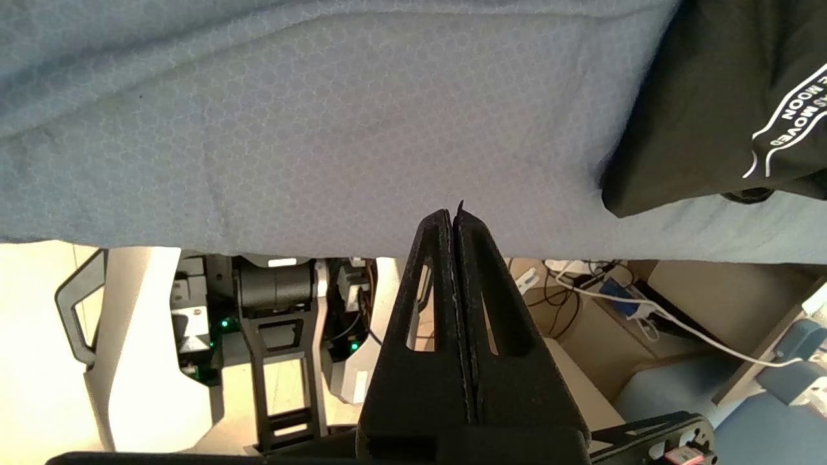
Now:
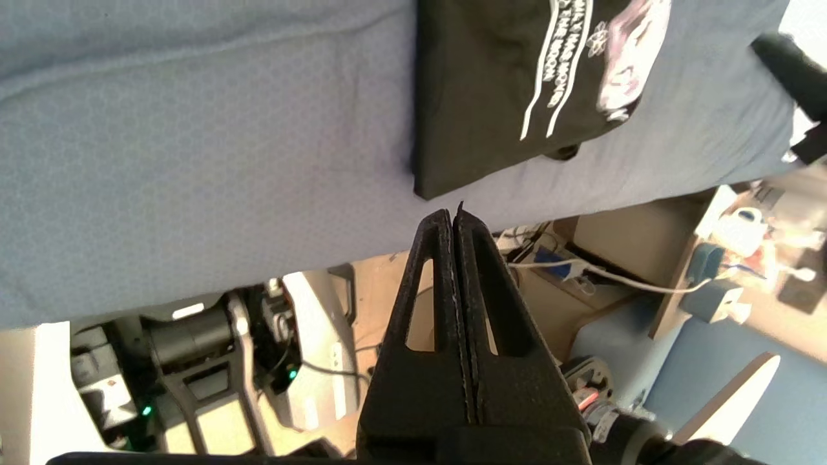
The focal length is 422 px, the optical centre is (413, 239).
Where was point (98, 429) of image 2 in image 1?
[177, 350]
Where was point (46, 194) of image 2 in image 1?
[285, 126]
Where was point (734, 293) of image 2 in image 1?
[824, 381]
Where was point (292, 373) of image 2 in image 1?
[354, 345]
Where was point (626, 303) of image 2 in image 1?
[691, 359]
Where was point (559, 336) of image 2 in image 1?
[608, 375]
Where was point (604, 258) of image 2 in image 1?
[679, 307]
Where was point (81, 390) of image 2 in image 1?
[172, 312]
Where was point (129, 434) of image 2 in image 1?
[198, 364]
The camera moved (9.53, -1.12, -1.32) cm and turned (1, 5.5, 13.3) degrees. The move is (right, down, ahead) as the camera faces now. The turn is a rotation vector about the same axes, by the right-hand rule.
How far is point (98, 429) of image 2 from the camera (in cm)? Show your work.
Same point in image 1: (177, 350)
Lens distortion: small
Without the rotation = (177, 350) rotated by (-1, -5.5, -13.3) degrees = (155, 424)
Shift in x = 155 - 98 = 57 px
Pixels from centre = 155 - 413 = -258 px
Depth = (focal length * move right - pixels from centre * move ahead) / shift = (422 * 9.53 - (-258) * (-1.32)) / 57 = (4021.66 - 340.56) / 57 = 3681.1 / 57 = 64.6 cm
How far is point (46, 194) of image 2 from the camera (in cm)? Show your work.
Same point in image 1: (285, 126)
Lens distortion: small
Without the rotation = (285, 126) rotated by (-1, -5.5, -13.3) degrees = (217, 168)
Shift in x = 217 - 46 = 171 px
Pixels from centre = 217 - 413 = -196 px
Depth = (focal length * move right - pixels from centre * move ahead) / shift = (422 * 9.53 - (-196) * (-1.32)) / 171 = (4021.66 - 258.72) / 171 = 3762.94 / 171 = 22.0 cm
